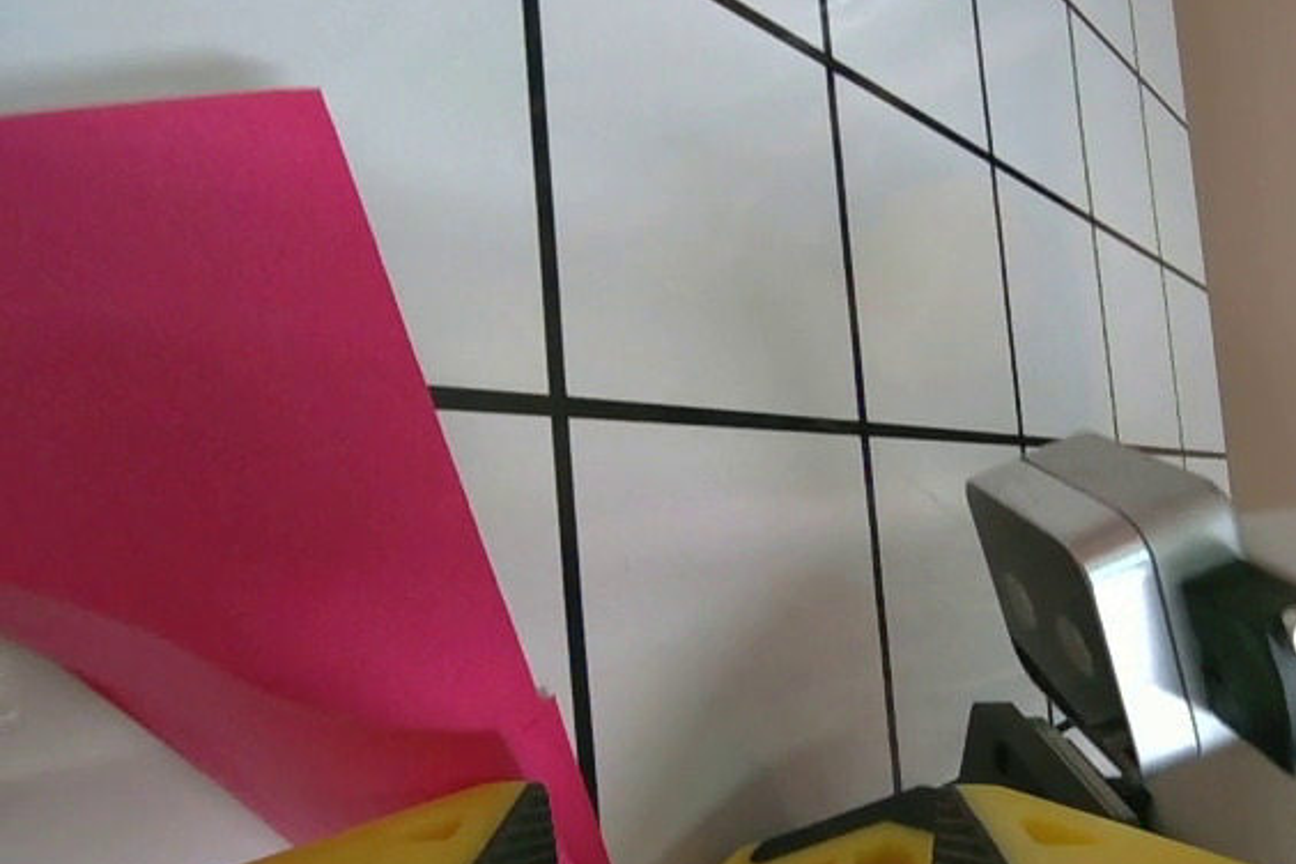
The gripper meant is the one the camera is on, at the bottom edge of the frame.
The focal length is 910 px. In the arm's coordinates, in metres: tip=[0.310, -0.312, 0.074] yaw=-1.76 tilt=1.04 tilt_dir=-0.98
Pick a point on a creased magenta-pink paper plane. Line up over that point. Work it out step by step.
Creased magenta-pink paper plane: at (242, 541)
Spot straight below the gripper: (429, 782)
Offset right in the image ≈ -0.029 m
Offset up in the image ≈ 0.032 m
Image right, in the arm's axes = (cos(yaw), sin(yaw)) = (cos(-1.76), sin(-1.76)) = (-0.188, -0.982)
Image up, in the arm's axes = (-sin(yaw), cos(yaw)) = (0.982, -0.188)
Move = offset right × image right + offset up × image up = -0.029 × (-0.188, -0.982) + 0.032 × (0.982, -0.188) = (0.037, 0.022) m
Target = tip + move = (0.310, -0.312) + (0.037, 0.022) = (0.347, -0.290) m
Distance to move = √(0.037² + 0.022²) = 0.043 m
Lined up before the move (within 0.02 m)? 0.043 ≥ 0.02, so no
